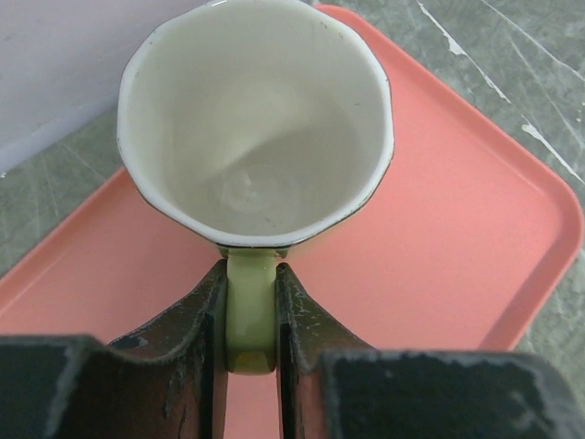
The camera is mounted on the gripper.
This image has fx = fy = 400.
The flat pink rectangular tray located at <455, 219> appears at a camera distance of 24 cm.
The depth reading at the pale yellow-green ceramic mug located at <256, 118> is 16 cm.
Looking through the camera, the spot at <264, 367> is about 12 cm away.
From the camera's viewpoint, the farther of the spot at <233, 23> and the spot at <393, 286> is the spot at <393, 286>.
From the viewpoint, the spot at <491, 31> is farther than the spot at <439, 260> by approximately 5 cm.
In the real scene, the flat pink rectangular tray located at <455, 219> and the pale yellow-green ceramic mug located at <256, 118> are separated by 14 cm, point to point.
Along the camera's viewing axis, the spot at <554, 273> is 23 cm out.
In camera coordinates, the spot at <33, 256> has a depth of 20 cm.
